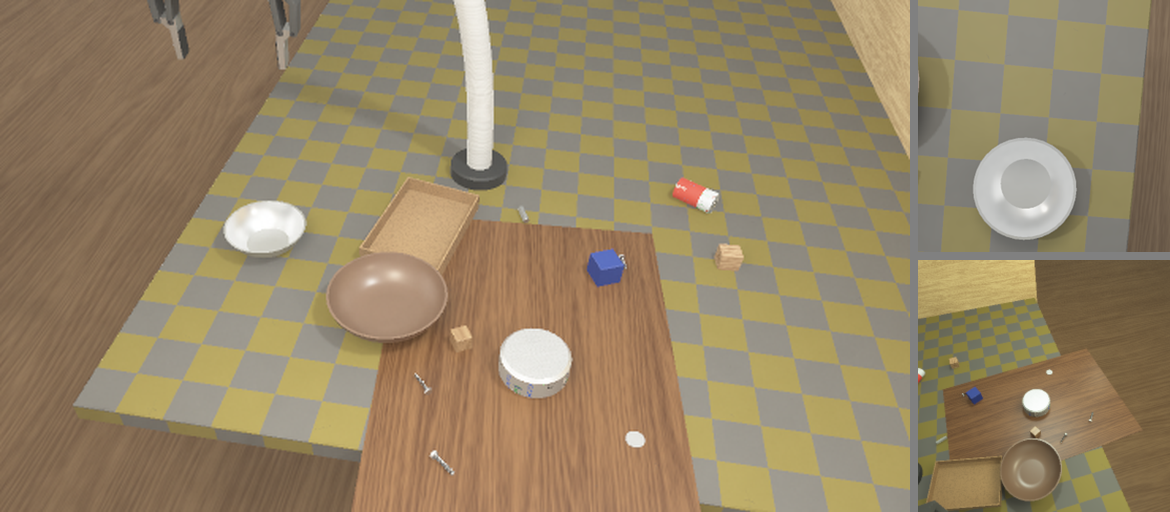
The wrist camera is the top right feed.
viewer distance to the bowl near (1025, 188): 42.3 cm
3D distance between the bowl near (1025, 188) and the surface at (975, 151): 7.1 cm
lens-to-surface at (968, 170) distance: 42.5 cm
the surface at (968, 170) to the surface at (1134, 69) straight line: 22.6 cm
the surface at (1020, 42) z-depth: 42.2 cm
